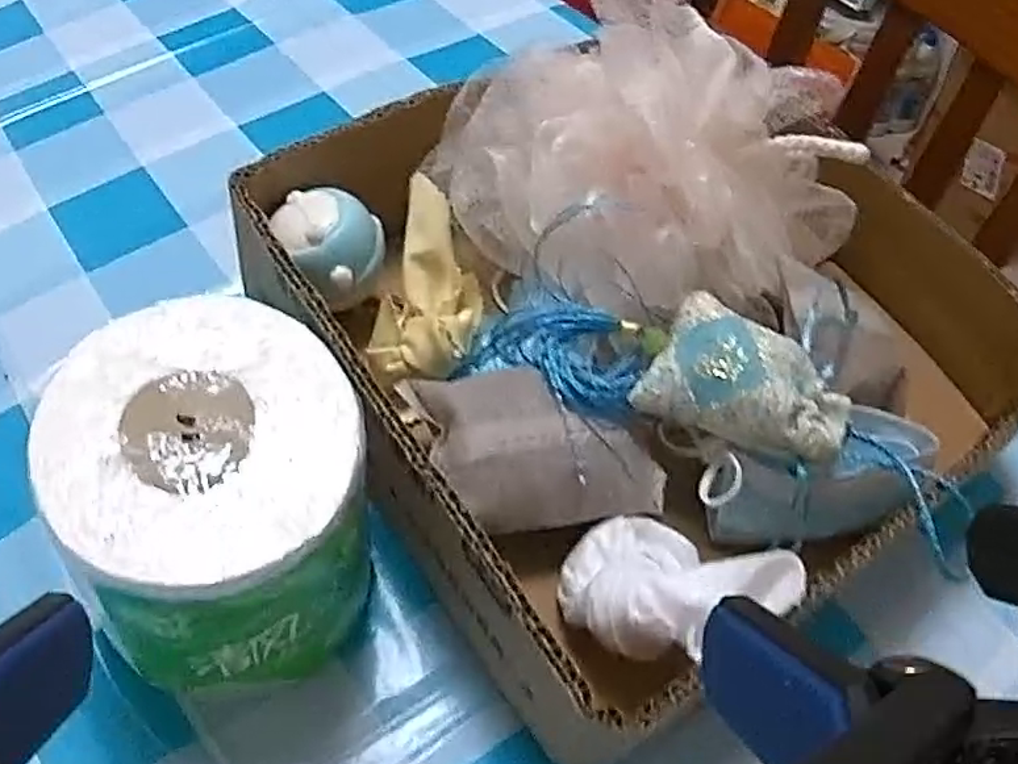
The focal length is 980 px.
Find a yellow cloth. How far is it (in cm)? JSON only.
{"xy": [420, 335], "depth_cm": 36.6}
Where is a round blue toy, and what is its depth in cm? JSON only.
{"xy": [325, 228], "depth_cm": 37.2}
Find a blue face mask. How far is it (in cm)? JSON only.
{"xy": [763, 501], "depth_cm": 33.0}
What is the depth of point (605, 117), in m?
0.35
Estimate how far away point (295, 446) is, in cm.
27.5
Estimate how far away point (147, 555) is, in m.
0.25
